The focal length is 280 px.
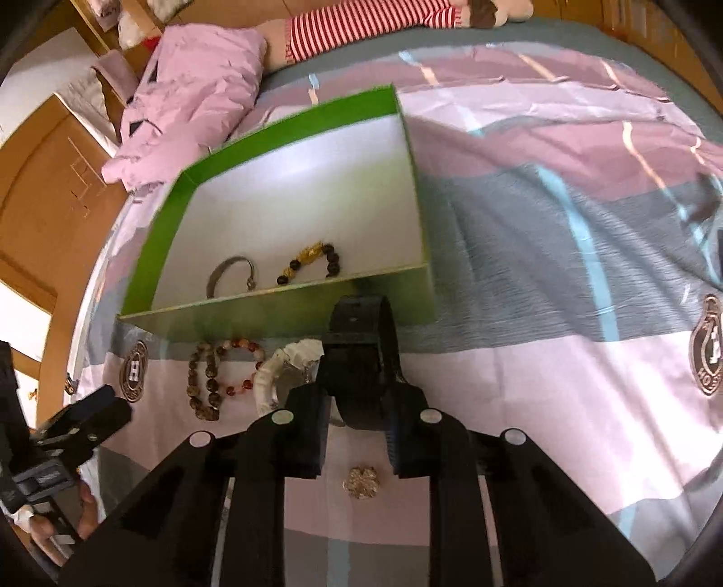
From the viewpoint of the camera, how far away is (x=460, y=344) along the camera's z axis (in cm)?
16.2

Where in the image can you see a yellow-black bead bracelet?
(312, 267)

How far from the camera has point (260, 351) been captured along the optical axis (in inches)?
8.12

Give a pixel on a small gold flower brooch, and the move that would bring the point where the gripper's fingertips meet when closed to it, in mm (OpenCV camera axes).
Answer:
(360, 482), offset (0, 78, 13)

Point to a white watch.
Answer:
(280, 375)

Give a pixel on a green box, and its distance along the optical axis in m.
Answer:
[280, 312], 0.160 m

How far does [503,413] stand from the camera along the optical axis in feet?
0.444

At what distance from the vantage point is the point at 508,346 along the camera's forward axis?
0.151 m

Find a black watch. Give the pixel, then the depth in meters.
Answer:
(361, 361), 0.096 meters

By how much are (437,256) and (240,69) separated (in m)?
0.648

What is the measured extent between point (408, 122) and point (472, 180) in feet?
0.308

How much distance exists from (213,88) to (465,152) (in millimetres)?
552

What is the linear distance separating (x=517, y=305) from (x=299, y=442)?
153 mm

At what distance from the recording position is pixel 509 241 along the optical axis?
7.03 inches

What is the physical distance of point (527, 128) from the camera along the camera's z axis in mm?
206

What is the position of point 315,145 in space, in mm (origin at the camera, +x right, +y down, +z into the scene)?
(-46, -158, 264)

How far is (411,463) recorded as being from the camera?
62 mm

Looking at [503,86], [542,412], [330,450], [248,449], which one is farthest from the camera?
[503,86]

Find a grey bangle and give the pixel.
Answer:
(228, 276)

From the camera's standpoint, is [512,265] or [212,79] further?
[212,79]

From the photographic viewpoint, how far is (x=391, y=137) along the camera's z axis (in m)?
0.252

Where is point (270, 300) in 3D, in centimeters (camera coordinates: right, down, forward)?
(-4.7, 0.3, 14.5)

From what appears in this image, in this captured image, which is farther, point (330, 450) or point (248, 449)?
point (330, 450)
